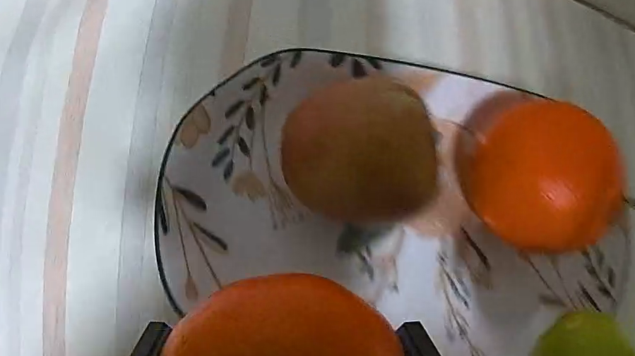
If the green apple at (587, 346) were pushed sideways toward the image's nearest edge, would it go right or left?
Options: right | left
right
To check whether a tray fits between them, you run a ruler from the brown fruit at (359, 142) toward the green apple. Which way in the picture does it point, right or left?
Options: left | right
right
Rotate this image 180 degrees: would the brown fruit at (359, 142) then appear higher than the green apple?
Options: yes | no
no
